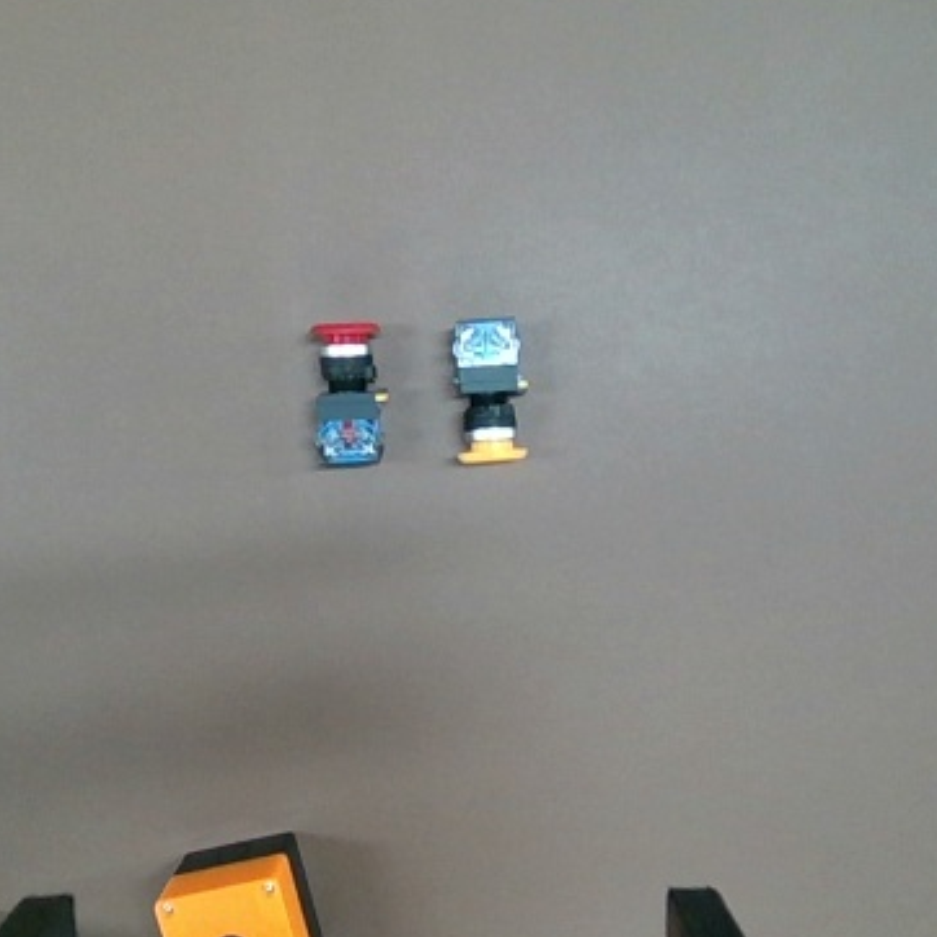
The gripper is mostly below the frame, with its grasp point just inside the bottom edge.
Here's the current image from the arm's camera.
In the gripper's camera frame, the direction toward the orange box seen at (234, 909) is down.
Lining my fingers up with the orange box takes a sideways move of 99 mm left.
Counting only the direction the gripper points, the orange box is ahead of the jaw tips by 371 mm.
